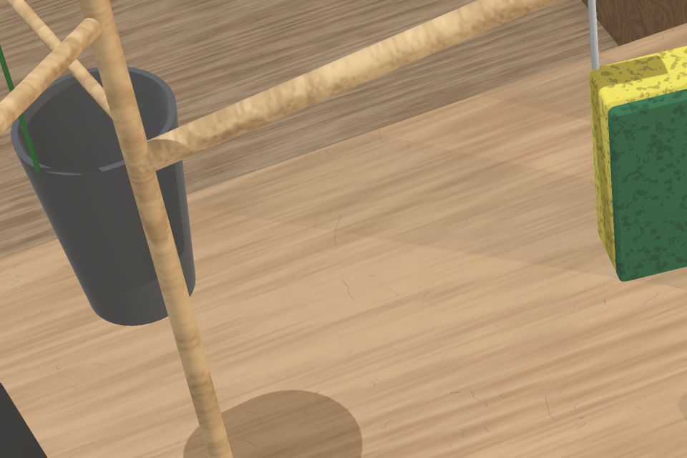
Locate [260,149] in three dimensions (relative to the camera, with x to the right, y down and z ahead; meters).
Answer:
(-0.100, -0.097, 2.317)

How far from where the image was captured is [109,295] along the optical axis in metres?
0.891

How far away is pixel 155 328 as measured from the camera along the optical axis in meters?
1.076

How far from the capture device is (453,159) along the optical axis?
3.760ft

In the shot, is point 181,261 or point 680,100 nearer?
point 680,100

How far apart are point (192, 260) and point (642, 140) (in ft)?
0.857

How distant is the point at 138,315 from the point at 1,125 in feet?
0.943

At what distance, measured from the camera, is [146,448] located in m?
1.012

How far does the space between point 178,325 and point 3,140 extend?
65.21 inches

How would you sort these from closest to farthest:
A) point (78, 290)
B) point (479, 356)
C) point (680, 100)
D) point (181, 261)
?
point (680, 100) < point (181, 261) < point (479, 356) < point (78, 290)

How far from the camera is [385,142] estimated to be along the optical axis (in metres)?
1.166

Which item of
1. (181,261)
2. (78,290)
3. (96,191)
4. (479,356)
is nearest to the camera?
(96,191)

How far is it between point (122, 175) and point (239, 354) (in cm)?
24.3

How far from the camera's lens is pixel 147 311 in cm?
89.9

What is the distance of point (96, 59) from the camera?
0.693 metres

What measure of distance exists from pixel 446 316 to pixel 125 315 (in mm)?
220

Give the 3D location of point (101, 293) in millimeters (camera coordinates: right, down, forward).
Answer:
(-113, 30, 892)

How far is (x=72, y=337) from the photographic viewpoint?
1080mm

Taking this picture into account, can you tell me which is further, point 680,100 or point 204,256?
point 204,256

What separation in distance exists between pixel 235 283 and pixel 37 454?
2.539 feet

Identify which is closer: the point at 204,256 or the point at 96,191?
the point at 96,191

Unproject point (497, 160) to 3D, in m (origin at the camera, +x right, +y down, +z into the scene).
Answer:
(0.092, -0.041, 1.140)

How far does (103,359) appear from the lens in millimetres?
1064
